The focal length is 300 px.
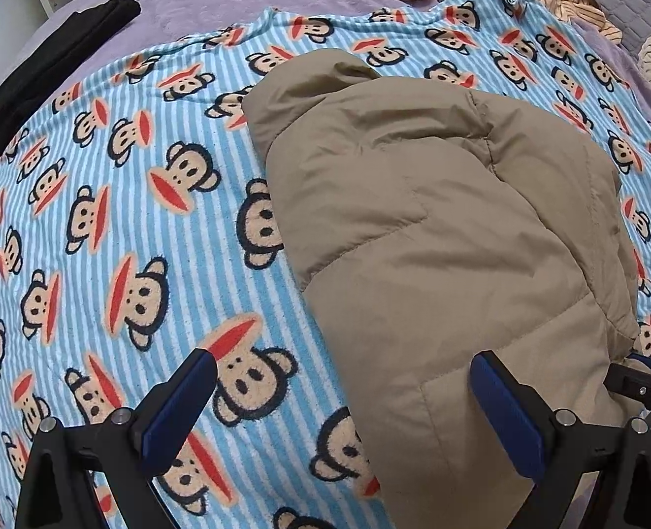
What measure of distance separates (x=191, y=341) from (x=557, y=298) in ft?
0.84

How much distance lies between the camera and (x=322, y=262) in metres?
0.17

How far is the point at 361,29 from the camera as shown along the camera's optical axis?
15.04 inches

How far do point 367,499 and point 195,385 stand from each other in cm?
17.9

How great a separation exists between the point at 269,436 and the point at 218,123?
12.16 inches

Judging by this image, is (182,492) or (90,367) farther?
(90,367)

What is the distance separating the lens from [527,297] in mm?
129

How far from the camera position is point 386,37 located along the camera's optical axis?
383 millimetres

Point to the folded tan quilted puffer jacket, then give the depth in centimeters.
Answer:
(442, 243), 14.3 centimeters

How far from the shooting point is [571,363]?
0.12 meters

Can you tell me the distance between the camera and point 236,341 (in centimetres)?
22.7

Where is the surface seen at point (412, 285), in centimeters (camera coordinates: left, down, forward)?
(-4.2, 1.0, 14.2)

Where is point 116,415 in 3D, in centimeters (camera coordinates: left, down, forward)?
(6.0, 4.3, 6.4)

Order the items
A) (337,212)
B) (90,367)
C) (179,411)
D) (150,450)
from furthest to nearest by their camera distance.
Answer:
(90,367) > (337,212) > (179,411) > (150,450)

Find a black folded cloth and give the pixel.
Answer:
(53, 71)

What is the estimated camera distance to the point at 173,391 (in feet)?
0.27

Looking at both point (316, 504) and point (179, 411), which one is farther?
point (316, 504)

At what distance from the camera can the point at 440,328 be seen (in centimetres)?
13.1

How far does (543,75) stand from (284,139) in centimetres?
47.5
